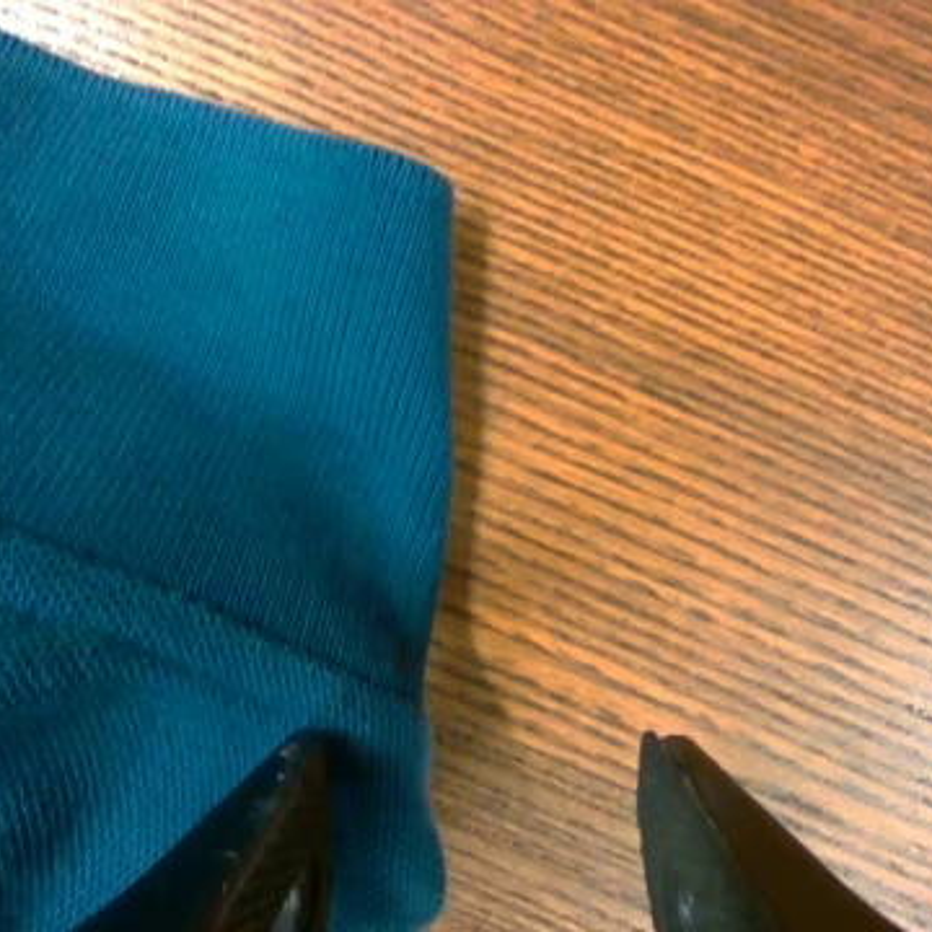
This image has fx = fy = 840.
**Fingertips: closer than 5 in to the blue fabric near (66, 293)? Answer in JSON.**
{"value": true}

